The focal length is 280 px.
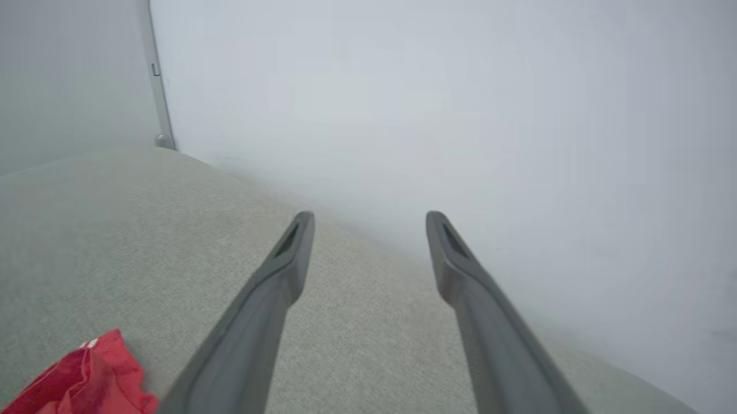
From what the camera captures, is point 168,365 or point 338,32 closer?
point 168,365

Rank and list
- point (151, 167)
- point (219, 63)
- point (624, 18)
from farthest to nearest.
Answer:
1. point (219, 63)
2. point (151, 167)
3. point (624, 18)

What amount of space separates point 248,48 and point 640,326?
96.5cm

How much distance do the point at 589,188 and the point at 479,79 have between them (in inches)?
9.45

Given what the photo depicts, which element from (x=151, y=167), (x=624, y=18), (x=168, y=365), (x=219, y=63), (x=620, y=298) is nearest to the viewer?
(x=168, y=365)

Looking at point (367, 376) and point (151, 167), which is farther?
point (151, 167)

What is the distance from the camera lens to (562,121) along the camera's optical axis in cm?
41.2

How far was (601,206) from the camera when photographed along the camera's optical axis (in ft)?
1.39

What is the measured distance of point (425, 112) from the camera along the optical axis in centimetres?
50.8

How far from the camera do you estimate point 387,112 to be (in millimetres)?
544

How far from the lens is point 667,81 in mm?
340

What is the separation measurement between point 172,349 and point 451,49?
53.9cm

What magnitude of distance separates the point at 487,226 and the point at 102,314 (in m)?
0.56

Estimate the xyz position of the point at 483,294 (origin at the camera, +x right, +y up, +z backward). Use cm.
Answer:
(3.0, -2.4, -7.3)

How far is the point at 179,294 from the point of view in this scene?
0.30 metres

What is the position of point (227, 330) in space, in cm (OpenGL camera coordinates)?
(-3.2, -2.9, -6.3)

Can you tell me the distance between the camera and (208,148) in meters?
0.90

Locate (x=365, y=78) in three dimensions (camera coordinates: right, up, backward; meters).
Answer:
(-0.003, 0.240, -0.543)

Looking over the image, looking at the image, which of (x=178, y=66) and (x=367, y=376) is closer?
(x=367, y=376)

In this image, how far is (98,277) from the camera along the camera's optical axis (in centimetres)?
30.1

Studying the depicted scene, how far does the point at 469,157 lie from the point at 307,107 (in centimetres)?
36.9

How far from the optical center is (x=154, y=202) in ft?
1.44

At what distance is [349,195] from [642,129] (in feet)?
1.69
